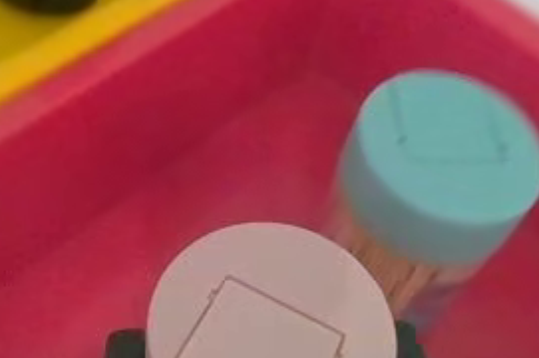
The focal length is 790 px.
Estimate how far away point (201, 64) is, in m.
0.245
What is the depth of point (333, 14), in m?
0.288
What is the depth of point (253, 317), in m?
0.140
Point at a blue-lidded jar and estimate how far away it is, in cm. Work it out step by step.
Position in the image: (444, 164)
Edge pixels: (356, 119), (499, 249)
Size in pixels = √((499 - 356)² + (249 - 119)²) = 193 px
Actual size ≈ 4.8 cm
Depth = focal length · actual size / size in pixels = 790 · 4.8 / 193 = 19.6 cm
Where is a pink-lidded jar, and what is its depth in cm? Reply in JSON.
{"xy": [271, 339], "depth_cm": 13.8}
